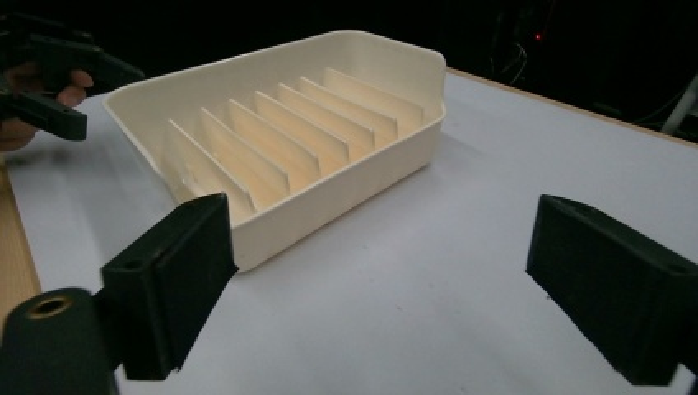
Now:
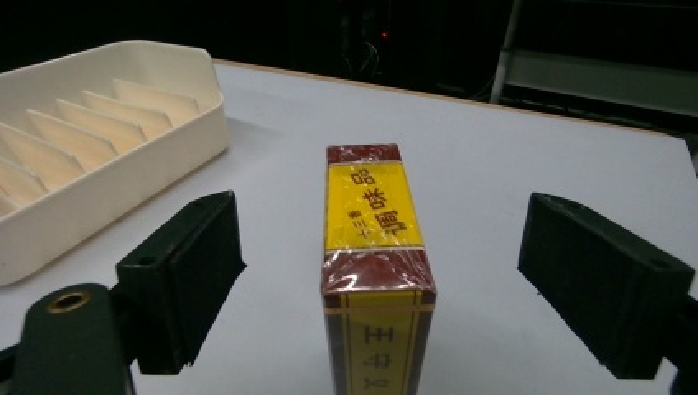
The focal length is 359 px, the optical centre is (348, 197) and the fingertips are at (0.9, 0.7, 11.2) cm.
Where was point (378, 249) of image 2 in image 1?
out of view
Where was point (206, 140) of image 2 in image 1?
[419, 153]
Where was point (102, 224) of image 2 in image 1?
[316, 227]
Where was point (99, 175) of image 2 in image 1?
[332, 180]
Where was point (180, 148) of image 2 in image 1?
[397, 159]
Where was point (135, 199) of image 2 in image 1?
[347, 206]
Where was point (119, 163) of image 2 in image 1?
[350, 170]
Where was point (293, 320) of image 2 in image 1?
out of view
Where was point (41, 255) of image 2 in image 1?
[268, 251]
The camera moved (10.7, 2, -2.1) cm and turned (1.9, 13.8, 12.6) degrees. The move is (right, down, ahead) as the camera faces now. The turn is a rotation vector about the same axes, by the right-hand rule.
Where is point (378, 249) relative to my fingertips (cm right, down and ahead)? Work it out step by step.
In image 1: out of view, so can't triangulate
Depth by eye ≈ 8.3 cm
Right of the camera = (x − centre x) × depth ÷ focal length = (378 − 348) × 8.3 ÷ 359 = 0.7 cm
Down from the camera = (y − centre y) × depth ÷ focal length = (249 − 197) × 8.3 ÷ 359 = 1.2 cm
Offset = (right, down, depth) − fingertips = (0.7, 1.2, 8.3) − (0.9, 0.7, 11.2) = (-0.2, 0.5, -2.9) cm
Would closing now pinch that exact spot? maybe
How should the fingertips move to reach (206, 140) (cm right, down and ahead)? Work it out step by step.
In image 1: (419, 153)
Lens distortion: small
Without the rotation = (419, 153) rotated by (-1.9, -13.8, -12.6) degrees = (322, 161)
Parallax in x = 322 − 206 = 116 px
Pixels from centre = 322 − 348 = -26 px
Depth = (focal length × move right − pixels from centre × move ahead) ÷ parallax = (359 × 10.7 − (-26) × (-2.1)) ÷ 116 = (3841.3 − 54.6) ÷ 116 = 3786.7 ÷ 116 = 32.6 cm
Right of the camera = (x − centre x) × depth ÷ focal length = (206 − 348) × 32.6 ÷ 359 = -12.9 cm
Down from the camera = (y − centre y) × depth ÷ focal length = (140 − 197) × 32.6 ÷ 359 = -5.2 cm
Offset = (right, down, depth) − fingertips = (-12.9, -5.2, 32.6) − (0.9, 0.7, 11.2) = (-13.8, -5.9, 21.4) cm
Would closing now pinch that exact spot? no
